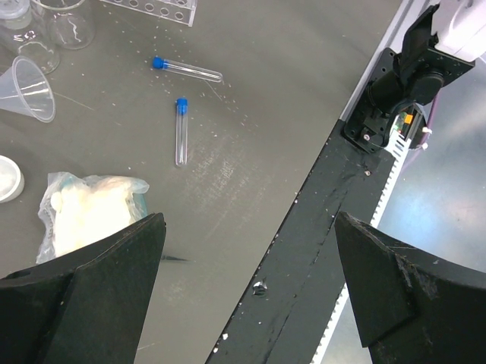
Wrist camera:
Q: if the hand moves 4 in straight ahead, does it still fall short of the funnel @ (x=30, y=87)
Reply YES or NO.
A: YES
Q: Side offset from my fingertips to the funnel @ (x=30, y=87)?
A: left 21.7 cm
